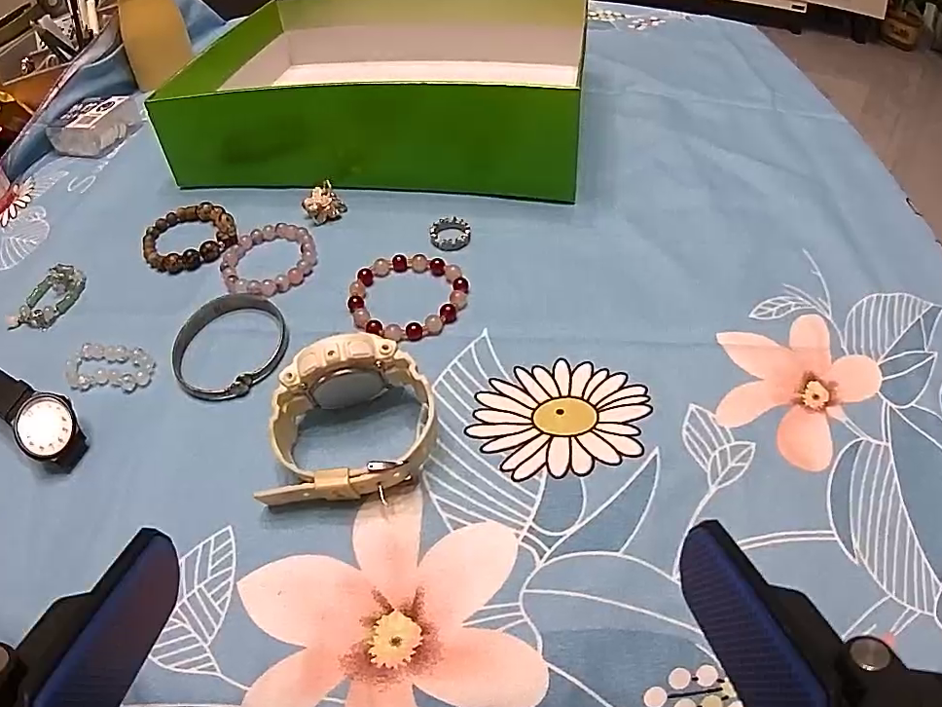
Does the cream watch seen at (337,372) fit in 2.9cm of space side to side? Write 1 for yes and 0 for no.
0
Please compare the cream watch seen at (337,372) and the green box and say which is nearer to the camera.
The cream watch, by the look of it.
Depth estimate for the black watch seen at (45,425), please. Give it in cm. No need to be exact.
Approximately 24cm.
